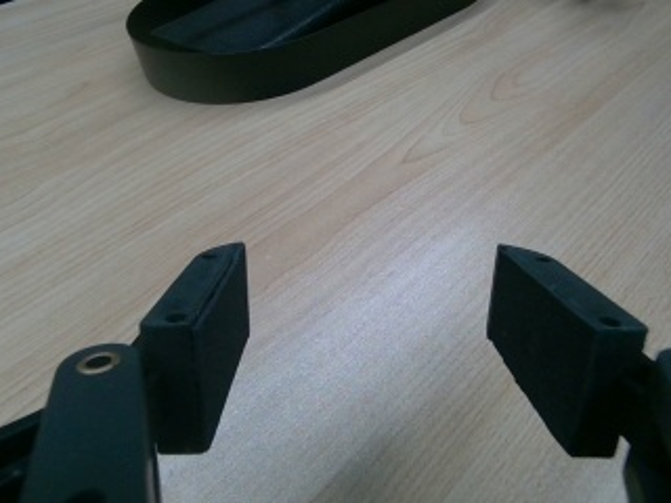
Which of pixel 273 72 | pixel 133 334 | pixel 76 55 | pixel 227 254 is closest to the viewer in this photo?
pixel 227 254

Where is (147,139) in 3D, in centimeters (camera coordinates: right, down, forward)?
(-10.6, -6.3, 25.4)

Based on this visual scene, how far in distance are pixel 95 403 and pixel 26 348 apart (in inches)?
5.31

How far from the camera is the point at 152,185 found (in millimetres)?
225

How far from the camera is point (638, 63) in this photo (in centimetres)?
27.2

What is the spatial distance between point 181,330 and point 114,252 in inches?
5.70

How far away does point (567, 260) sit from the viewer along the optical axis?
6.92 inches

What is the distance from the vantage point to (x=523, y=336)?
91mm

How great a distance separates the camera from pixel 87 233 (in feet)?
0.672

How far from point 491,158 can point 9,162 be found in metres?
0.259

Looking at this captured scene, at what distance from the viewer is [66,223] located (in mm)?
211

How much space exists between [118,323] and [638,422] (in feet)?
0.534

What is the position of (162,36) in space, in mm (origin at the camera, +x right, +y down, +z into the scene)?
(-127, -157, 329)

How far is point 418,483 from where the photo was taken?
0.127 m

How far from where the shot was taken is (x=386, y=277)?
0.176 meters

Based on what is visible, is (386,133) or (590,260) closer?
(590,260)

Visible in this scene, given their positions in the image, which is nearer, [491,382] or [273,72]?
[491,382]

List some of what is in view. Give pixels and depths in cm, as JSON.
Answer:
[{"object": "tray", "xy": [282, 49], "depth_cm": 25.8}]
